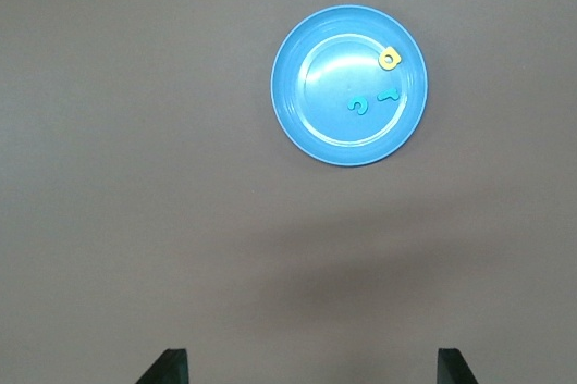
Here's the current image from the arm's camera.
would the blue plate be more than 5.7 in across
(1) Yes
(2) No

(1) Yes

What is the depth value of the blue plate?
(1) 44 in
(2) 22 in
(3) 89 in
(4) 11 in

(2) 22 in

